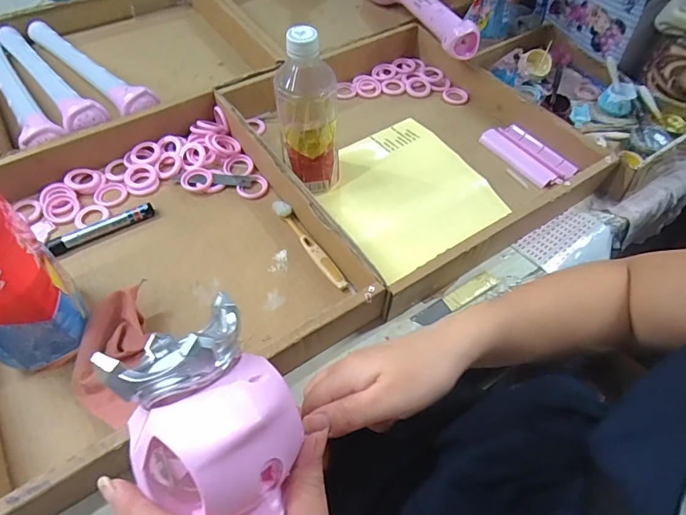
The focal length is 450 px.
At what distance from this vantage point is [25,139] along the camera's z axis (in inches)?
20.93

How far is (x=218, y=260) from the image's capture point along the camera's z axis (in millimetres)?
489

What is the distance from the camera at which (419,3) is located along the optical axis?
68.8 cm

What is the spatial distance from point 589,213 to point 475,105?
0.232 meters

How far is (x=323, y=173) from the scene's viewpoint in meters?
0.523

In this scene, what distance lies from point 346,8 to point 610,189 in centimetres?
55.8

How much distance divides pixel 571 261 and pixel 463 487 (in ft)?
0.906

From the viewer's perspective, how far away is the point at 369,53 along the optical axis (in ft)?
2.287

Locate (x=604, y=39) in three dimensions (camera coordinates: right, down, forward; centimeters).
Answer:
(38.7, -32.2, 66.4)

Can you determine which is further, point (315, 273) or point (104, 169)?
point (104, 169)

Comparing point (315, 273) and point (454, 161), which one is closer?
point (315, 273)

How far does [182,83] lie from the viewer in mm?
661

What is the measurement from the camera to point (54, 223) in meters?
0.509

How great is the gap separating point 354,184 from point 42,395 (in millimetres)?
385

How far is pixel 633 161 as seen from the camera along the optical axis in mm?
591

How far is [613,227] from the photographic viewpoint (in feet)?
1.776

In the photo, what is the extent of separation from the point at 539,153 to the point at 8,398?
65.0cm

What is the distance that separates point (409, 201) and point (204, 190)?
248mm

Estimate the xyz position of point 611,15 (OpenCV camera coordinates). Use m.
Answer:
(0.383, -0.345, 0.641)

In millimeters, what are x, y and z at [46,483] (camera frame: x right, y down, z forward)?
(-205, 156, 310)

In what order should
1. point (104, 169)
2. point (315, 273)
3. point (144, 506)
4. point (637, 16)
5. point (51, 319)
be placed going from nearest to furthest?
point (144, 506) → point (51, 319) → point (315, 273) → point (104, 169) → point (637, 16)

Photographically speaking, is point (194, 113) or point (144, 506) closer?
point (144, 506)

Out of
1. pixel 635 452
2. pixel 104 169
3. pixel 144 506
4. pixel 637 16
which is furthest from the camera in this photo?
pixel 637 16
